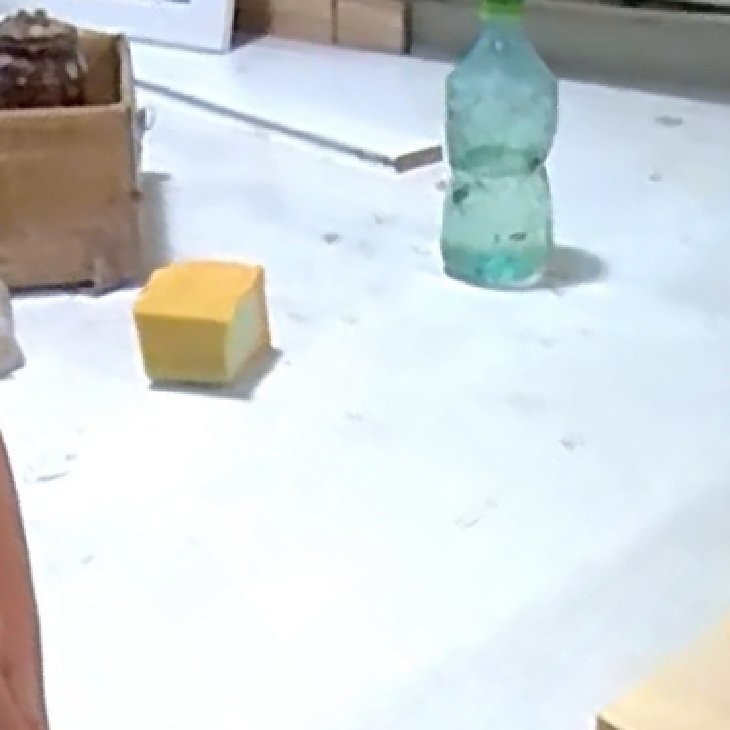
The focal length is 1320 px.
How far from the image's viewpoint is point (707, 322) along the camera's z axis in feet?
2.882

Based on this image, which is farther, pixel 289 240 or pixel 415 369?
pixel 289 240

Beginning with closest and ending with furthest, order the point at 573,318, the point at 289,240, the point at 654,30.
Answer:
the point at 573,318
the point at 289,240
the point at 654,30

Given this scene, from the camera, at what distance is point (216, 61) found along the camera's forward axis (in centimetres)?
159.9

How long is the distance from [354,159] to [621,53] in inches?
21.83

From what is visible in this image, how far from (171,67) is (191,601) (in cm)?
108.1

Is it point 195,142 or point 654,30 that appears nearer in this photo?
point 195,142

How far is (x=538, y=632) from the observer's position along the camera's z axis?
590 millimetres

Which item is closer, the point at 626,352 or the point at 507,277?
the point at 626,352

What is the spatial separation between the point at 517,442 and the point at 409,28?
96.1cm

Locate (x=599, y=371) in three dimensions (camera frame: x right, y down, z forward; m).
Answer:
(0.142, 0.004, 0.794)

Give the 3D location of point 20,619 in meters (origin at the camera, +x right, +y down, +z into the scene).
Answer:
(-0.098, 0.072, 0.390)

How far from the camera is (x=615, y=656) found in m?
0.569

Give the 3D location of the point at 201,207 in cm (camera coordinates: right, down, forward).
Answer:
(-13.4, -13.0, 108.4)

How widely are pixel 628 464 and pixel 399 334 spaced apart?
0.740 ft

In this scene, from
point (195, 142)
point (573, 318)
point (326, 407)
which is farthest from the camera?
point (195, 142)

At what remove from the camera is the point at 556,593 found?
618 millimetres

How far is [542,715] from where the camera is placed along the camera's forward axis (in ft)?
1.772

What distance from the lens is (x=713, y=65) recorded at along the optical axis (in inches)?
58.79

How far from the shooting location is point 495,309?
2.956 ft

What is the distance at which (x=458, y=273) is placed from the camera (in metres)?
0.933

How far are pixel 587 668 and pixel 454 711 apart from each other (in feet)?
0.203

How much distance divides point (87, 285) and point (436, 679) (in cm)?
43.9
